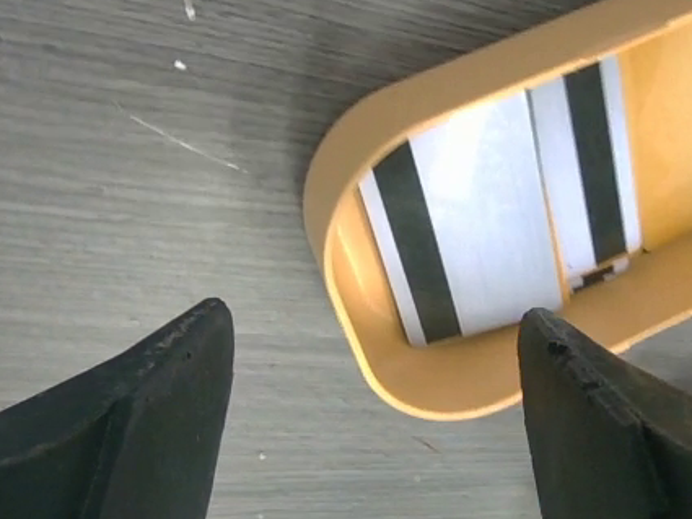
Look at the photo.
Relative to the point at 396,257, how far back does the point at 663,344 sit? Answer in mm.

71 millimetres.

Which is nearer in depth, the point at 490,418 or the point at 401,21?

The point at 401,21.

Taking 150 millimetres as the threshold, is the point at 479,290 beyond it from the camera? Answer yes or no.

Yes.

